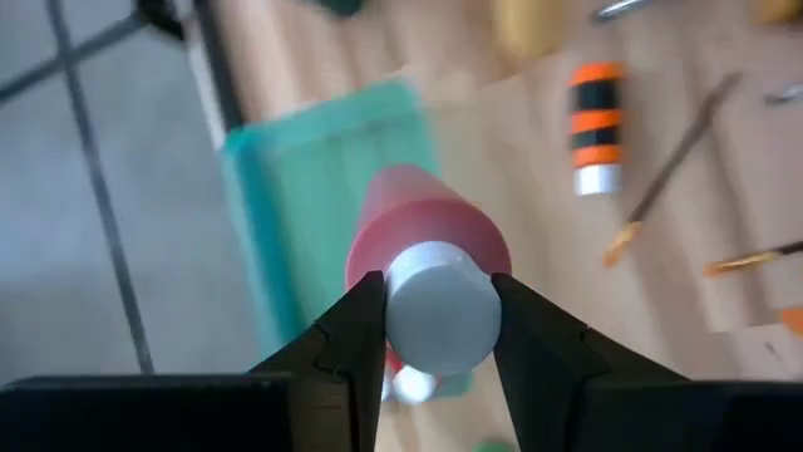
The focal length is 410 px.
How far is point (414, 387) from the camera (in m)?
0.288
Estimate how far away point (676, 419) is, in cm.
4.3
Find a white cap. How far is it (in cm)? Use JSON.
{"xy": [444, 305], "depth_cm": 9.0}
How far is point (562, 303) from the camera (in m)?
0.351
